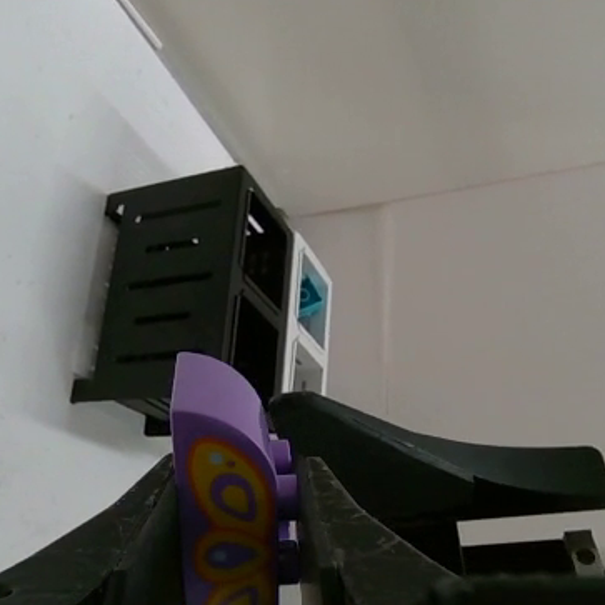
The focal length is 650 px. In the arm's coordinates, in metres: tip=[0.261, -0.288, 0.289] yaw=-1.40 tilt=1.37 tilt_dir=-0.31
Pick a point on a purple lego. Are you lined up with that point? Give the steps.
Purple lego: at (237, 489)
Spot straight below the gripper: left of the picture
Error right in the picture: about -0.022 m (as if seen from straight overhead; perspective puts the point's pixel right of the landing spot)
Error up in the picture: about -0.005 m
Picture right, in the arm's axes = (cos(yaw), sin(yaw)) = (cos(-1.40), sin(-1.40)) = (0.170, -0.985)
Picture up, in the arm's axes = (-sin(yaw), cos(yaw)) = (0.985, 0.170)
Move = error right * picture right + error up * picture up = -0.022 * (0.170, -0.985) + (-0.005) * (0.985, 0.170) = (-0.009, 0.021) m
New position = tip + move = (0.261, -0.288) + (-0.009, 0.021) = (0.252, -0.267) m
Length of the move = sqrt((-0.009)^2 + 0.021^2) = 0.023 m
Lined up (within 0.02 m)? 0.023 >= 0.02, so no
